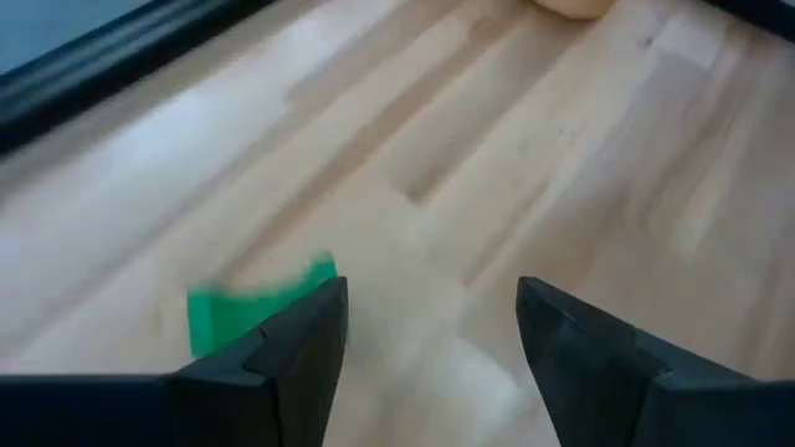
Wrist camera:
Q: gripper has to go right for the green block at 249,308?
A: no
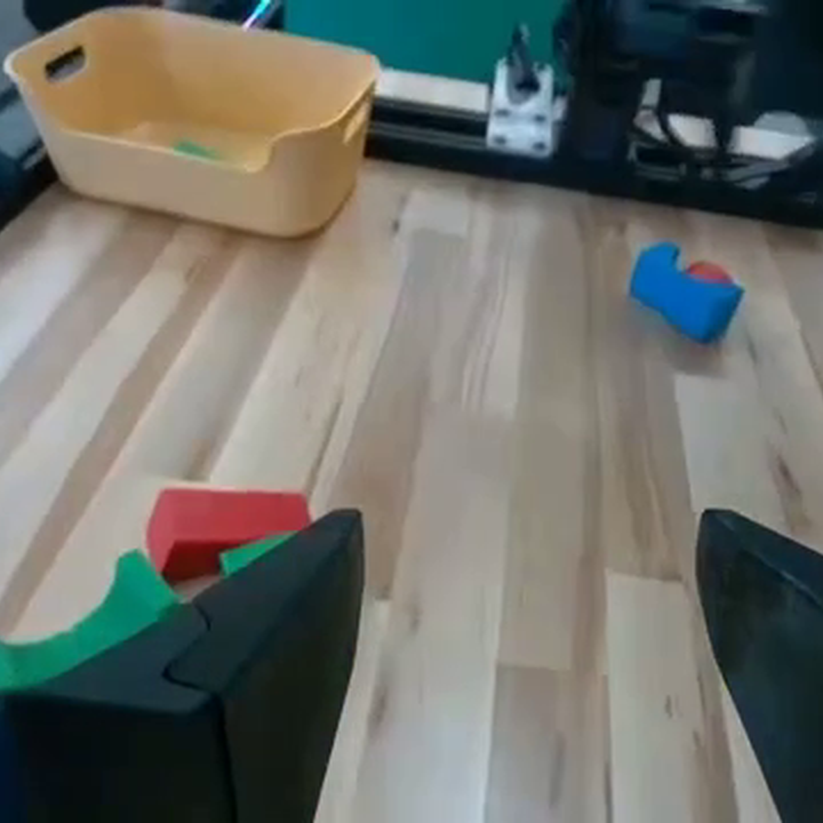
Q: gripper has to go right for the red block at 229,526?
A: no
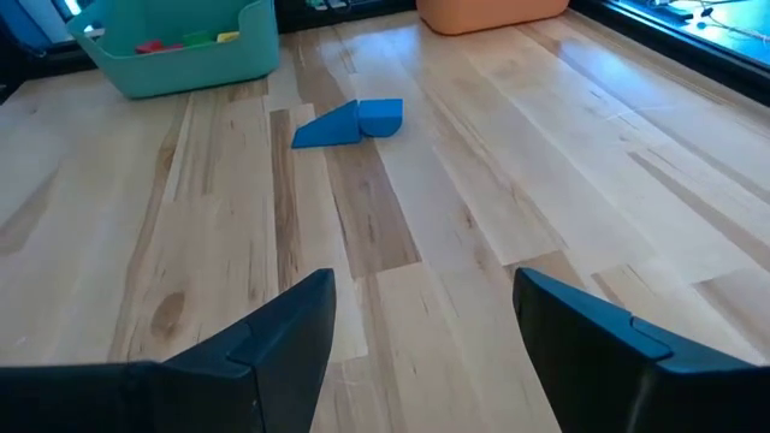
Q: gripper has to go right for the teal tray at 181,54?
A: no
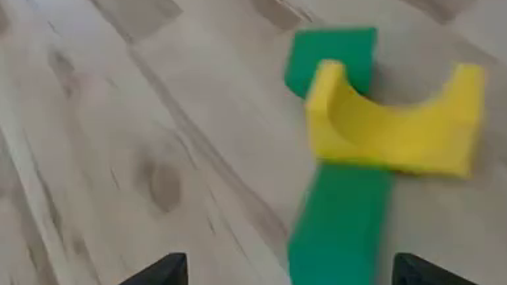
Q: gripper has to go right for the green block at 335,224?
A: yes
